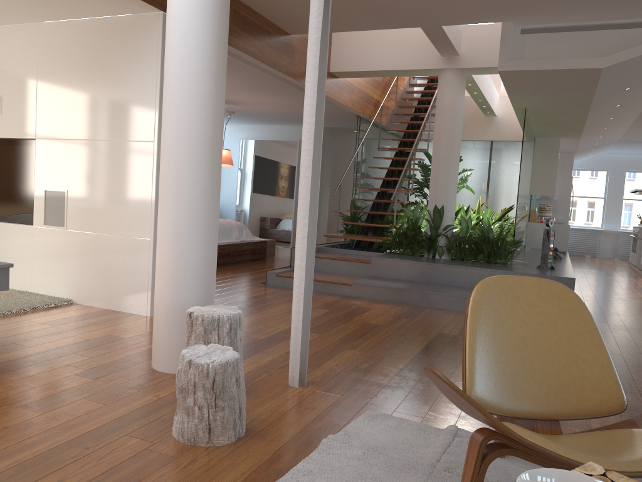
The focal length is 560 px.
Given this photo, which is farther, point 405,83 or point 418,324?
point 405,83

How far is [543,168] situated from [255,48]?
614cm

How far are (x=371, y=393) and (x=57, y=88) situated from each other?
11.6ft

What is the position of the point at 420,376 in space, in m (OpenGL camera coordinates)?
(0.57, -0.78, -3.21)

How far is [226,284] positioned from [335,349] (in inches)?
101

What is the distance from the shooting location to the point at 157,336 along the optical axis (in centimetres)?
300

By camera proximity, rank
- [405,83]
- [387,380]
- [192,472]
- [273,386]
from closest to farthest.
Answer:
1. [192,472]
2. [273,386]
3. [387,380]
4. [405,83]

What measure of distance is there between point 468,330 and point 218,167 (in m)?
1.66

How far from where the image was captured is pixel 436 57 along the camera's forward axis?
21.2 ft

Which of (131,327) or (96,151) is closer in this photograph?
(131,327)

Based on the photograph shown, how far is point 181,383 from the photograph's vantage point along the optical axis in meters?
2.17

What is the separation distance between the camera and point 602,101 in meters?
6.44

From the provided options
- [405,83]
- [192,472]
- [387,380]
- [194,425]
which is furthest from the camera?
[405,83]

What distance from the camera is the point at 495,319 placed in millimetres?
2006

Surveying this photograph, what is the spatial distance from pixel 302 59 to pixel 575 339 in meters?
5.02

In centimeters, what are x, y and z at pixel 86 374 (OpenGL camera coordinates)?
(-121, -69, -286)

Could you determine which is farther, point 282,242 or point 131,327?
point 282,242

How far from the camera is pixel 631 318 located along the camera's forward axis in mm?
5518

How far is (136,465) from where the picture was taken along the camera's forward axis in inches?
77.5

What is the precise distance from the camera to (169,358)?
2.97 metres

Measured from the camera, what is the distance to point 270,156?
35.7 ft

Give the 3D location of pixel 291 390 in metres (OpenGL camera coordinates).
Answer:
(-0.15, -0.76, -2.83)

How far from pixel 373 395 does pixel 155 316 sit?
123cm
